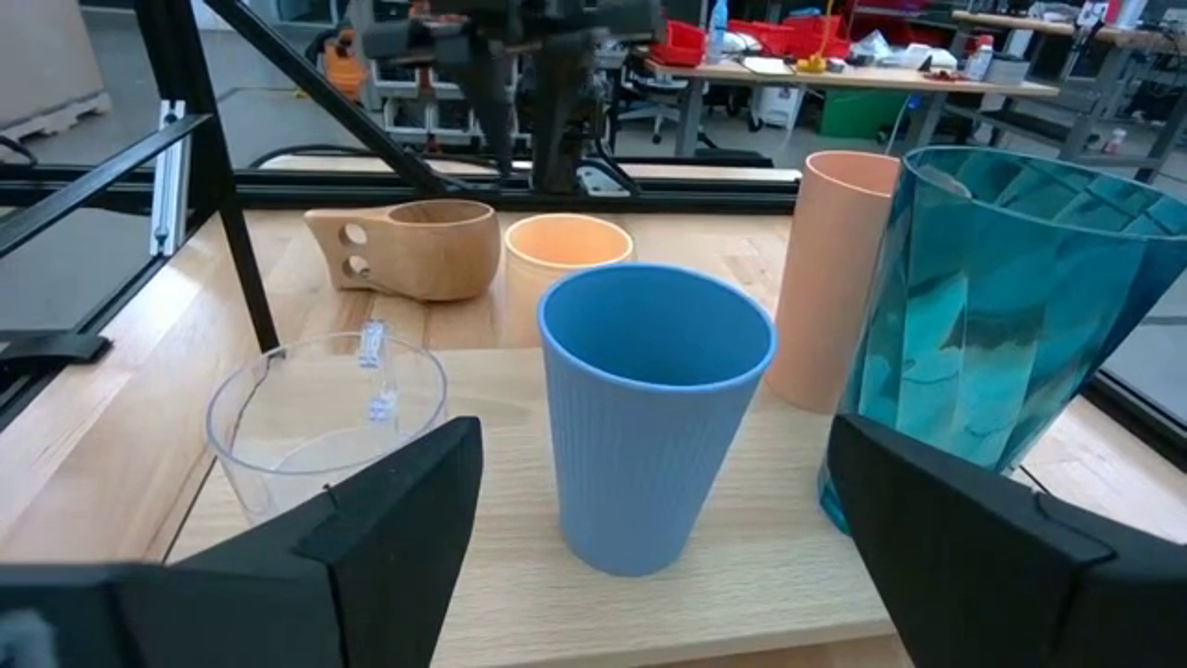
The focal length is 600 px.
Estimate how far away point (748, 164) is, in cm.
93.8
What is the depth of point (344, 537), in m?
0.06
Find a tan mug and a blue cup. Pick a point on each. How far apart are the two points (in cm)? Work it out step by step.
Tan mug: pixel (414, 249), depth ≈ 45.9 cm
Blue cup: pixel (657, 336), depth ≈ 25.0 cm
Difference across the image ≈ 17.8 cm
Depth difference = 45.9 - 25.0 = 20.9 cm
Distance = √(difference across the image² + depth difference²) = √(17.8² + 20.9²) = 27.5 cm
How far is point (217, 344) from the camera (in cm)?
42.6
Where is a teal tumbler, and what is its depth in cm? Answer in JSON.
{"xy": [1032, 256], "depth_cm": 17.3}
